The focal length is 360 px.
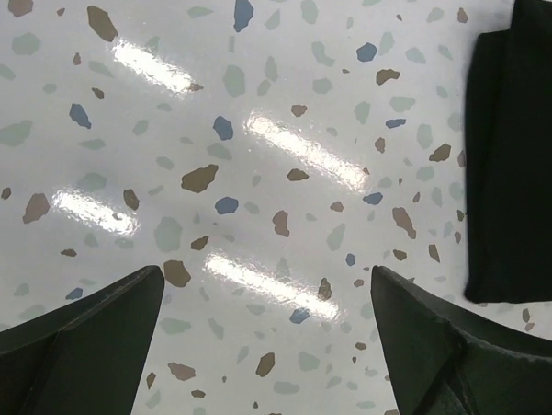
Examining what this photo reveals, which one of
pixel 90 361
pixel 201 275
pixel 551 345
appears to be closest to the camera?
pixel 551 345

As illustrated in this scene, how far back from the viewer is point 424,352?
9.3cm

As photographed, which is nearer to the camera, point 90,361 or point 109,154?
point 90,361

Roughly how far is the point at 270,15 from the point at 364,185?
13.2cm

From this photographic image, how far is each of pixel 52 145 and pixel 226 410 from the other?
0.22 m

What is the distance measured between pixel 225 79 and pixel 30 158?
128 millimetres

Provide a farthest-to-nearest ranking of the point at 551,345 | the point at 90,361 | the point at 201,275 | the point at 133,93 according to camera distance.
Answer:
the point at 201,275, the point at 133,93, the point at 90,361, the point at 551,345

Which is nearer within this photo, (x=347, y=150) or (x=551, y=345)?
(x=551, y=345)

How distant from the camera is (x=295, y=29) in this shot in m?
0.24

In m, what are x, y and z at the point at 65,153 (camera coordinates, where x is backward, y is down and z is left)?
(-0.221, -0.033, 0.129)

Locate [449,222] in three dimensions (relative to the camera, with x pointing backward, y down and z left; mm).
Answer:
(-284, 12, -140)

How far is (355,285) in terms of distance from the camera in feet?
0.90

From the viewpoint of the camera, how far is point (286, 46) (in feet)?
0.79

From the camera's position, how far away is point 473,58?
0.27 m

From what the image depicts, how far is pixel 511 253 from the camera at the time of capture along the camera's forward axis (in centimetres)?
28.6

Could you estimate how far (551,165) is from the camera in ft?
0.93

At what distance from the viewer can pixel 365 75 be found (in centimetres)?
25.3

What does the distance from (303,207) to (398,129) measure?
0.09 meters

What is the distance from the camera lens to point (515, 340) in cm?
7.2

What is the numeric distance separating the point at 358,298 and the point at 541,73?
227 mm

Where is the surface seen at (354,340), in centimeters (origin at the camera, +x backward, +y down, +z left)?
(-28.1, 10.5, -6.2)

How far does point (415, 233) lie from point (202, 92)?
189 mm

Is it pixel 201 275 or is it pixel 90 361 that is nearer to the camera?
pixel 90 361
